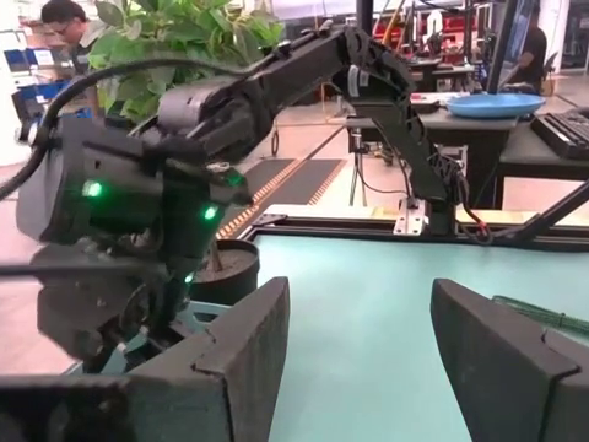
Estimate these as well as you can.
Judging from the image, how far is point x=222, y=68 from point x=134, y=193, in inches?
around 6.3 in
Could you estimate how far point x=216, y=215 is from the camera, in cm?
around 30.3 cm
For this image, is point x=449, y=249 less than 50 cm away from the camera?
no
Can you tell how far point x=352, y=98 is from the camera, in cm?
around 46.2 cm
